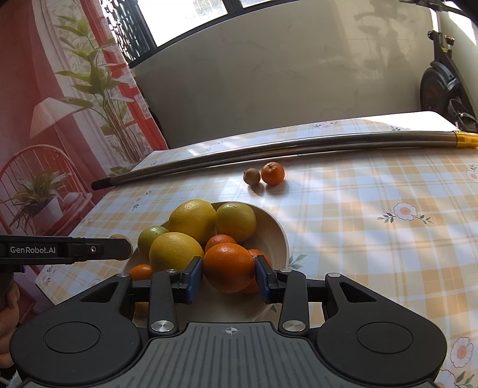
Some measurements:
please estimate depth for the large yellow dimpled citrus at [173, 249]
No need to be exact. Use a full sentence.
Answer: Along the camera's viewing axis, the large yellow dimpled citrus at [173, 249] is 21 cm out.
Does the small orange at [272, 173] surpass 2 cm in width? Return a boolean.
Answer: True
How far is it from the large yellow dimpled citrus at [173, 249] over to the small orange at [272, 173]? No need to be exact. Use a full sentence.
Answer: The Euclidean distance from the large yellow dimpled citrus at [173, 249] to the small orange at [272, 173] measures 19 cm.
